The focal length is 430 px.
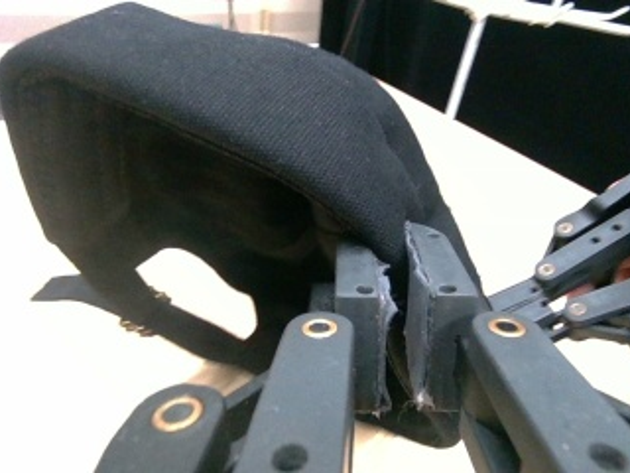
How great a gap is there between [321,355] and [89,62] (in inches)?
3.32

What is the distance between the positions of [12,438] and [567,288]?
0.916ft

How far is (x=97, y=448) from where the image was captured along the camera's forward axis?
22.6 centimetres

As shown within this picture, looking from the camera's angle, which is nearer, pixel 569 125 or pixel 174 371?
pixel 174 371

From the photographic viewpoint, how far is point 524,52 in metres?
1.064

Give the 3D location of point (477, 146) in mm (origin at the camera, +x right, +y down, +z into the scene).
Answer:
(224, -123, 574)

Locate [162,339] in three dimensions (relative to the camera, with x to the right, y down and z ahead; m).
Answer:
(-0.097, 0.066, 0.280)

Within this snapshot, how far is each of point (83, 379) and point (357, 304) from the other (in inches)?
9.17

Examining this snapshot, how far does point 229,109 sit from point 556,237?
167 mm

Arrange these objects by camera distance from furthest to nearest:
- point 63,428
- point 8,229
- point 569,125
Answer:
point 569,125
point 8,229
point 63,428

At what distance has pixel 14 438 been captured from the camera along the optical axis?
0.740 ft

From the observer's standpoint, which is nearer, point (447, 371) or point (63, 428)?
point (447, 371)

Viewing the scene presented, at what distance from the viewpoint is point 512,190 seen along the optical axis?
492mm

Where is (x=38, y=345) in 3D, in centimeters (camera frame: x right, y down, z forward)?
(-16.5, 6.6, 26.7)

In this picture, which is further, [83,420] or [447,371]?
[83,420]

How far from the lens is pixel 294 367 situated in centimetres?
6.3

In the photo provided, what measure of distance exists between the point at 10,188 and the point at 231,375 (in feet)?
0.876

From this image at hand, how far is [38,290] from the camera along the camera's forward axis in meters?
0.298

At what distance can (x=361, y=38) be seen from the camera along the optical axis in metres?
1.439

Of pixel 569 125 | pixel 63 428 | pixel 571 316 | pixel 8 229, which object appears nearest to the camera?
pixel 571 316

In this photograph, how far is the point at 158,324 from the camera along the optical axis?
28.6 centimetres

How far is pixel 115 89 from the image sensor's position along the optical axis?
9.8 centimetres

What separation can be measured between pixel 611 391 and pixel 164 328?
309 millimetres
